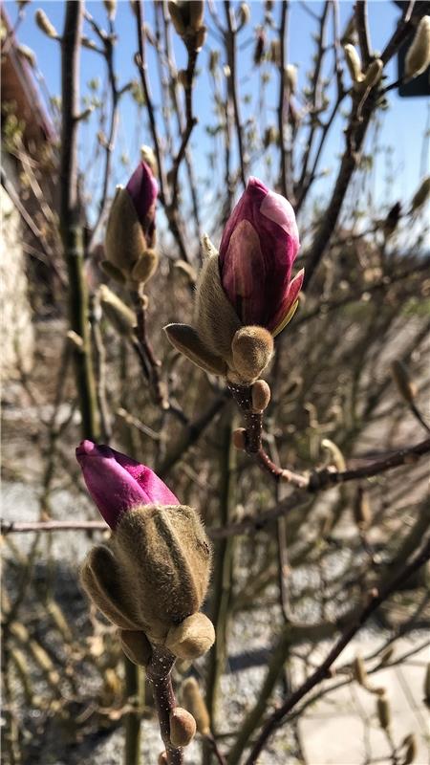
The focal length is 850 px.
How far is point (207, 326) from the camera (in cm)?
21.5
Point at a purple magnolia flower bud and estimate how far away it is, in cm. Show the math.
Location: (260, 258)
Edges: (256, 178), (271, 333)
Span in the image = √((271 - 256)² + (333 - 178)²) = 156 px
True span ≈ 3.8 cm
Depth = focal length · true span / span in the image = 850 · 3.8 / 156 = 20.7 cm
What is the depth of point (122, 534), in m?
0.193
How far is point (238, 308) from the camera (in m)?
0.213
